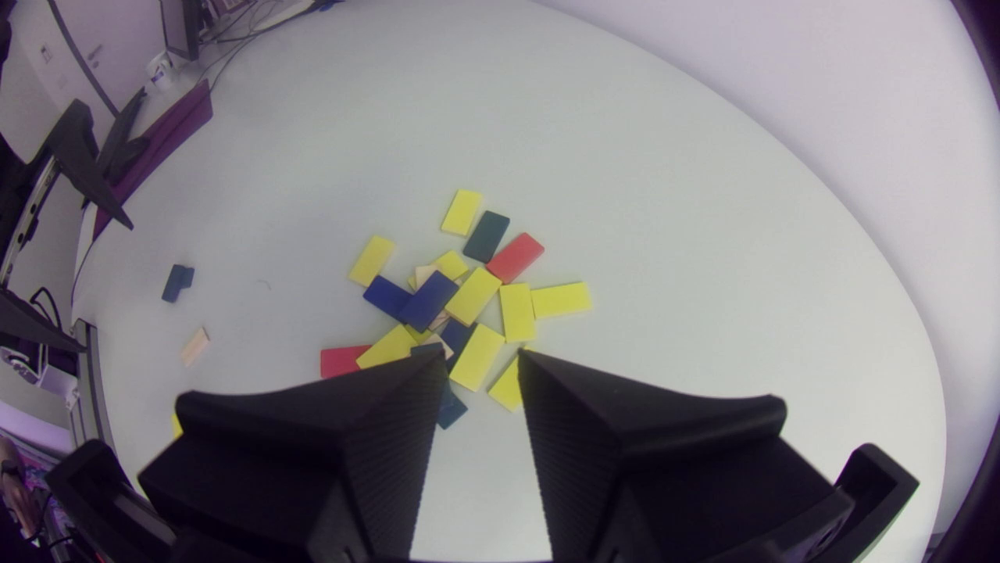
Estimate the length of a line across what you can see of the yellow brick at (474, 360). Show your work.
Physical span ≈ 4.2 cm
Opposite edges: (461, 385), (492, 330)
Span in pixels = √((492 - 461)² + (385 - 330)²) = 63 px
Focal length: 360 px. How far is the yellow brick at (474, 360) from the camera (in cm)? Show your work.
Distance from the camera = focal length × physical span / span in pixels = 360 × 4.2 / 63 = 24.0 cm
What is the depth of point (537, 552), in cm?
17.2
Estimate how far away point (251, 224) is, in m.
0.307
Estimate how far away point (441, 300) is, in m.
0.241
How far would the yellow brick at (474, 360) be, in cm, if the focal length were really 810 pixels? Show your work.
Distance from the camera = focal length × physical span / span in pixels = 810 × 4.2 / 63 = 54.0 cm
